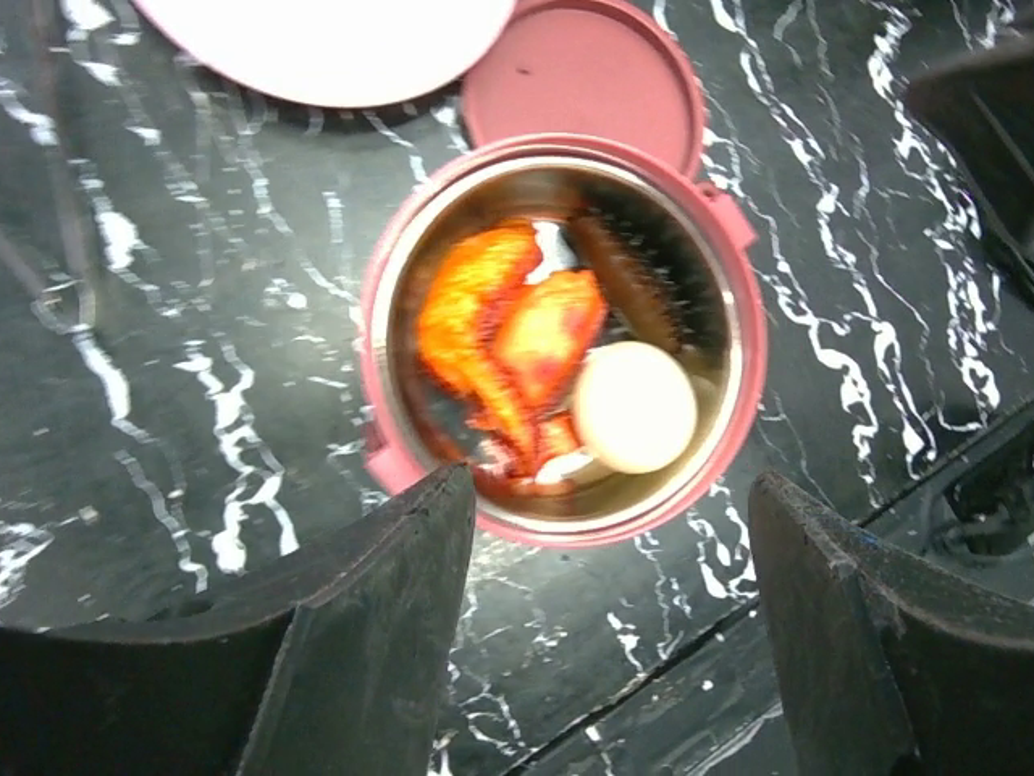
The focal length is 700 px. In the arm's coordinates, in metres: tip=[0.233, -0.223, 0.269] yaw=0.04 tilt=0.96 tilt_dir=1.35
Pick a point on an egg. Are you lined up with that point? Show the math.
Egg: at (634, 404)
Where the gripper would land if lowered vertically: (495, 453)
Error right in the image ≈ 0.050 m
Error up in the image ≈ 0.019 m
Image right, in the arm's axes = (cos(yaw), sin(yaw)) = (cos(0.04), sin(0.04)) = (0.999, 0.040)
Image up, in the arm's axes = (-sin(yaw), cos(yaw)) = (-0.040, 0.999)
Move = error right * image right + error up * image up = 0.050 * (0.999, 0.040) + 0.019 * (-0.040, 0.999) = (0.049, 0.021) m
New position = tip + move = (0.233, -0.223) + (0.049, 0.021) = (0.282, -0.202) m
Distance to move = sqrt(0.049^2 + 0.021^2) = 0.053 m
Lined up (within 0.02 m)? 0.053 >= 0.02, so no
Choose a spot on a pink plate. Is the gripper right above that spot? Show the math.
Pink plate: at (343, 52)
Where the gripper would land if lowered vertically: (495, 453)
Error right in the image ≈ -0.063 m
Error up in the image ≈ 0.200 m
Image right, in the arm's axes = (cos(yaw), sin(yaw)) = (cos(0.04), sin(0.04)) = (0.999, 0.040)
Image up, in the arm's axes = (-sin(yaw), cos(yaw)) = (-0.040, 0.999)
Move = error right * image right + error up * image up = -0.063 * (0.999, 0.040) + 0.200 * (-0.040, 0.999) = (-0.071, 0.197) m
New position = tip + move = (0.233, -0.223) + (-0.071, 0.197) = (0.162, -0.026) m
Distance to move = sqrt((-0.071)^2 + 0.197^2) = 0.209 m
Lined up (within 0.02 m)? 0.209 >= 0.02, so no
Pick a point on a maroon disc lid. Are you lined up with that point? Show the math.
Maroon disc lid: at (582, 73)
Where the gripper would land if lowered vertically: (495, 453)
Error right in the image ≈ 0.070 m
Error up in the image ≈ 0.219 m
Image right, in the arm's axes = (cos(yaw), sin(yaw)) = (cos(0.04), sin(0.04)) = (0.999, 0.040)
Image up, in the arm's axes = (-sin(yaw), cos(yaw)) = (-0.040, 0.999)
Move = error right * image right + error up * image up = 0.070 * (0.999, 0.040) + 0.219 * (-0.040, 0.999) = (0.061, 0.222) m
New position = tip + move = (0.233, -0.223) + (0.061, 0.222) = (0.294, -0.001) m
Distance to move = sqrt(0.061^2 + 0.222^2) = 0.230 m
Lined up (within 0.02 m)? 0.230 >= 0.02, so no
